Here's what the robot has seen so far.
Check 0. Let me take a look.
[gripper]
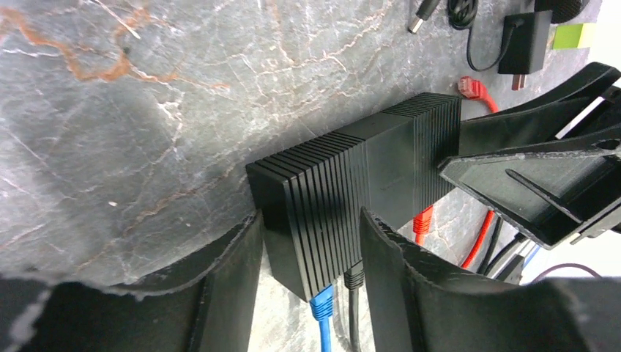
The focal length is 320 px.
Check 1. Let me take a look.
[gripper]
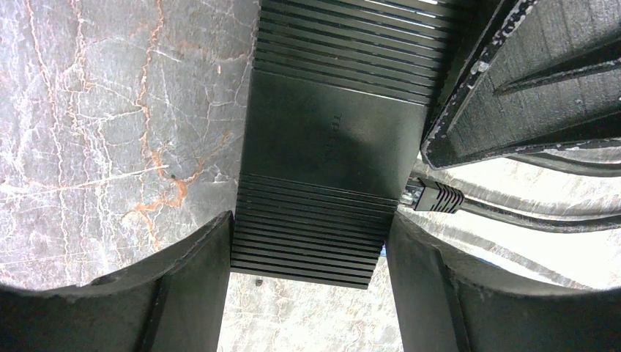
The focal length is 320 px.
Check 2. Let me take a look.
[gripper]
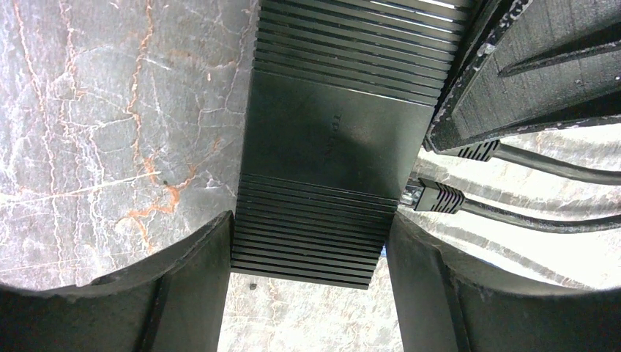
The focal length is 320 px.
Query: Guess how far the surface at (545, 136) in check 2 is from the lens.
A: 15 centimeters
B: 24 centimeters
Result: A: 15 centimeters
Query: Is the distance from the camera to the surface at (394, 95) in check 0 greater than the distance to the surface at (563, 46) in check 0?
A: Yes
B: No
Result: B: No
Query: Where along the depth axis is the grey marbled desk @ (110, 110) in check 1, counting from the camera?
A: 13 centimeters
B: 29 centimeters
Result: A: 13 centimeters
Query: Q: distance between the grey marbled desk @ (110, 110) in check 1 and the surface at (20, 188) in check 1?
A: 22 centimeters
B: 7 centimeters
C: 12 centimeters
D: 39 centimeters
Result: B: 7 centimeters
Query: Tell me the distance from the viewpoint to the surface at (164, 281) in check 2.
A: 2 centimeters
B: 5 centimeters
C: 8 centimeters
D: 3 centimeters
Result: C: 8 centimeters
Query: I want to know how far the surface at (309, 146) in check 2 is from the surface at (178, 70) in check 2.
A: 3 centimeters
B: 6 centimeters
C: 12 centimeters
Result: B: 6 centimeters
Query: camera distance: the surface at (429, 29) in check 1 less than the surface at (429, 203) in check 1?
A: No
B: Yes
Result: B: Yes
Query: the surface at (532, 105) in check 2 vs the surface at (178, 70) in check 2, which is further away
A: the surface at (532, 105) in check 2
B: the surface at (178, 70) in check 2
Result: B: the surface at (178, 70) in check 2
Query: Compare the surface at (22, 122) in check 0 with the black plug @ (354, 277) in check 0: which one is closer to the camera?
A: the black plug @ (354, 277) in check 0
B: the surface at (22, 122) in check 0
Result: B: the surface at (22, 122) in check 0
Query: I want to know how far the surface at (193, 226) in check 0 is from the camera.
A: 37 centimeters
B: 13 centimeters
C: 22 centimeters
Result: B: 13 centimeters
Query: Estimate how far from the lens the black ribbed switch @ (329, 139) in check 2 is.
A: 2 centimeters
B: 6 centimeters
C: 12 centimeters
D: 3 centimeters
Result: C: 12 centimeters
